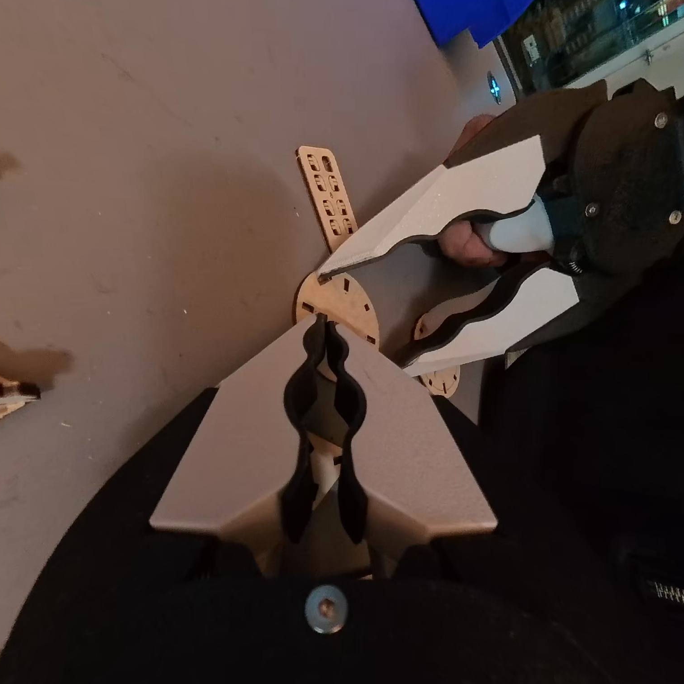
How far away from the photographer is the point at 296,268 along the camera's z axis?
153mm

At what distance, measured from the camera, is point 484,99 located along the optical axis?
39.0 centimetres

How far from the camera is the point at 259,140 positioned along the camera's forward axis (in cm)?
15.2

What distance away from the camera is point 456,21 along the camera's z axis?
0.298 meters

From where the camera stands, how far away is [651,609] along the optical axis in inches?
6.75

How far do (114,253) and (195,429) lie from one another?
2.29 inches

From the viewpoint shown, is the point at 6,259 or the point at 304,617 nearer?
the point at 304,617

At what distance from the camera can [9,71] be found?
0.307ft

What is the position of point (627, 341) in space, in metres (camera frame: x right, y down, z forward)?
(0.185, 0.001, 0.242)

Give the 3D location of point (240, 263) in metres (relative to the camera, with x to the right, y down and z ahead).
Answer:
(-0.038, -0.028, 0.133)

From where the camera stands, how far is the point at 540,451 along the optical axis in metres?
0.247

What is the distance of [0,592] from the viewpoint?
2.83 inches

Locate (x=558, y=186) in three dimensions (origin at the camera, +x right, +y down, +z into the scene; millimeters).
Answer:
(89, -63, 156)

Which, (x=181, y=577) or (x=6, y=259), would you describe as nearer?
(x=181, y=577)

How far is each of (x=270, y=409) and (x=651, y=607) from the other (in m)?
0.217

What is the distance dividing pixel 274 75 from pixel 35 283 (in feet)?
0.446

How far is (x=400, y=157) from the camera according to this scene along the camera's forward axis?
0.779ft

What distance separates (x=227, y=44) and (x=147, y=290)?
11.1cm

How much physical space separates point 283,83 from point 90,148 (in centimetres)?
10.0

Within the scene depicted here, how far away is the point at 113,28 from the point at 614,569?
1.028 feet
